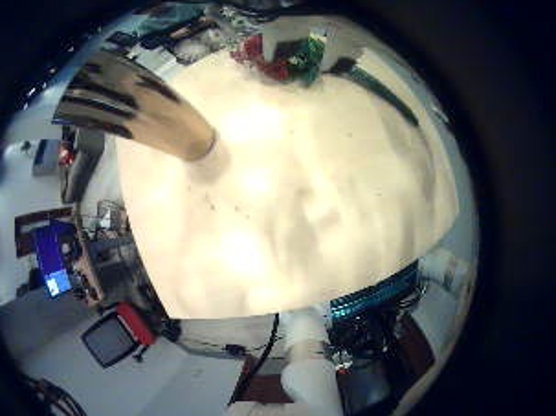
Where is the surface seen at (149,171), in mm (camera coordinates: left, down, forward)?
(336, -125, 270)

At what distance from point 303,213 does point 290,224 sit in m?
0.032

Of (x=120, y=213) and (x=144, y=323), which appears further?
(x=120, y=213)

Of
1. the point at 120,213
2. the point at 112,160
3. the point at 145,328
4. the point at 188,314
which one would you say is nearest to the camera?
the point at 188,314

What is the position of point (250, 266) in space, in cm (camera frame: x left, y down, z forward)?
(5.3, 12.3, 26.8)

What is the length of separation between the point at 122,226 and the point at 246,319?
71.15 inches

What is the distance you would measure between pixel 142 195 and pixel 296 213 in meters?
0.414

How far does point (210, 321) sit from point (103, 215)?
2.040m

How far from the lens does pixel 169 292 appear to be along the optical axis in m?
0.262

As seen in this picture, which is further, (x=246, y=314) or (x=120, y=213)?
(x=120, y=213)

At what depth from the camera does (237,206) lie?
0.270 metres

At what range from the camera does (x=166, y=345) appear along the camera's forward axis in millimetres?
765

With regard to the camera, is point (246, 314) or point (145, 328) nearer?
point (246, 314)

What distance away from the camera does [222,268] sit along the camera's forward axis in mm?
267

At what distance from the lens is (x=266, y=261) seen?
0.882 feet

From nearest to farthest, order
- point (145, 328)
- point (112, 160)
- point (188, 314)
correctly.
point (188, 314) < point (145, 328) < point (112, 160)

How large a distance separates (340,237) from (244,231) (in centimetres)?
19.0

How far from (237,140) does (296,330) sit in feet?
1.365

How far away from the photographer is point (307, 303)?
0.877ft

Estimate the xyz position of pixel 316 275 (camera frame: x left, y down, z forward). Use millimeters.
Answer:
(-86, 133, 269)

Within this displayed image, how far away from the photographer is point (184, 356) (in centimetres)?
77.1

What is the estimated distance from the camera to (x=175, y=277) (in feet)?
0.865

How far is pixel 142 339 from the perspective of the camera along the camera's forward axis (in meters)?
0.420
